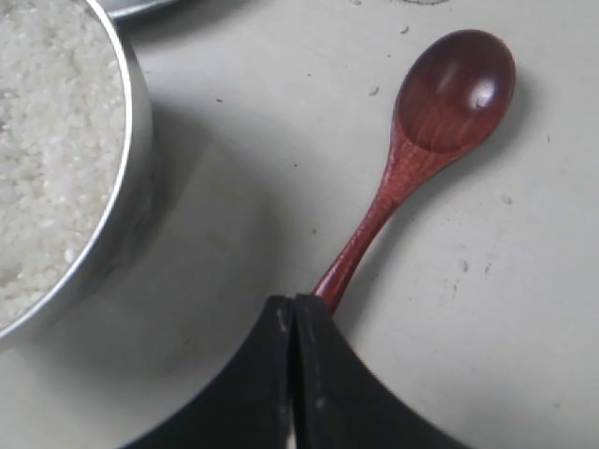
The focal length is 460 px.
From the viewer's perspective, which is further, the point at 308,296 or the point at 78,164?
the point at 78,164

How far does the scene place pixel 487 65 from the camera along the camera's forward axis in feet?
0.566

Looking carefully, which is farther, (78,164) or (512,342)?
(512,342)

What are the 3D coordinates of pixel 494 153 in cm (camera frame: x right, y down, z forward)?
(7.7, -2.0, 18.3)

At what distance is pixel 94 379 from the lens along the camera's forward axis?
188 mm

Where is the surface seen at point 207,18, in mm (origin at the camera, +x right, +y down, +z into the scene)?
(-42, -86, 214)

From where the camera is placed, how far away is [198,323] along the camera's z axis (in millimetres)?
186

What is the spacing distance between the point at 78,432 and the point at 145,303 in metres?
0.056

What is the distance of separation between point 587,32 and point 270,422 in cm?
19.9

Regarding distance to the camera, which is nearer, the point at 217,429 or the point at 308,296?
the point at 217,429

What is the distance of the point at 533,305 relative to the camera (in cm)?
17.0

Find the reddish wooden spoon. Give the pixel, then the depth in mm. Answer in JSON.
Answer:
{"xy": [449, 89], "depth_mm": 176}

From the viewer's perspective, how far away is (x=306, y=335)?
3.68 inches

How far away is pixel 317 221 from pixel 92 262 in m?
0.087

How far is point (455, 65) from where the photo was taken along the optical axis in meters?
0.175

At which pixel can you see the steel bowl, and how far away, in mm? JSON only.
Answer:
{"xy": [132, 159], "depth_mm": 135}

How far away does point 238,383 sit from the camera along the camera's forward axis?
7.6 centimetres

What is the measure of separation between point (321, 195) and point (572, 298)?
0.099m

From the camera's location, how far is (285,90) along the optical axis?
0.201 m
